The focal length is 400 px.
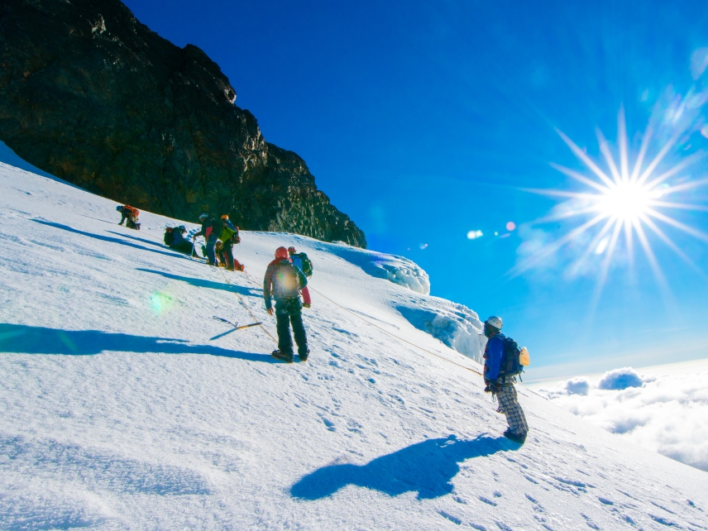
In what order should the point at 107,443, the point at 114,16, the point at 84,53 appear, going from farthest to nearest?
1. the point at 114,16
2. the point at 84,53
3. the point at 107,443

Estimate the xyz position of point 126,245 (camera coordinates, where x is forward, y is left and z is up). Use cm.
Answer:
(1179, 648, 54)

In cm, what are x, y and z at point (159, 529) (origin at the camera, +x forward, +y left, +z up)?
(205, 100, -137)

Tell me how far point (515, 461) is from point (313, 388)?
2477 millimetres

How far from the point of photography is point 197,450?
114 inches

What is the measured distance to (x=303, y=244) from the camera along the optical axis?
106 feet

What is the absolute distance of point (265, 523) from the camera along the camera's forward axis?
228 cm

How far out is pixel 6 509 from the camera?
1959mm

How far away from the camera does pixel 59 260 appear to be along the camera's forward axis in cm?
713

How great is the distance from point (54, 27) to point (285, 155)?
1073 inches

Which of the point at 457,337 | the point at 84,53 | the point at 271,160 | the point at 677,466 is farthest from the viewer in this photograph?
the point at 271,160

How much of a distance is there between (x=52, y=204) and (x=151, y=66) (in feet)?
110

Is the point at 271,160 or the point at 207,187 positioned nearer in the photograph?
the point at 207,187

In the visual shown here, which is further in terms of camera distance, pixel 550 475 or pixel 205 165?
pixel 205 165

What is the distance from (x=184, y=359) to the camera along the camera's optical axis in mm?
4781

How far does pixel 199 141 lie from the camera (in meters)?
42.9

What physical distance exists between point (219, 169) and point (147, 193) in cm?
958

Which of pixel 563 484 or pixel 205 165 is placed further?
pixel 205 165

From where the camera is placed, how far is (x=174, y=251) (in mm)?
14522

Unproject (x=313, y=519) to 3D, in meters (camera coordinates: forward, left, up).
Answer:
(2.39, 0.24, -1.56)

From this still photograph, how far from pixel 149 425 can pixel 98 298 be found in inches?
144

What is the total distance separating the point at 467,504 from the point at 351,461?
3.18 ft

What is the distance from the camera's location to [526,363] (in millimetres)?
5462
